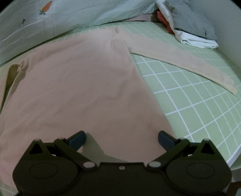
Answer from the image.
1. Which object lies further away from the lens, the green grid-pattern sheet @ (195,105) or the spot at (107,132)?
The green grid-pattern sheet @ (195,105)
2. Compare the depth of the spot at (72,41) and the spot at (85,26). Which is farther?
The spot at (85,26)
3. Who is nearer to the camera, the spot at (114,57) or the spot at (95,142)?
The spot at (95,142)
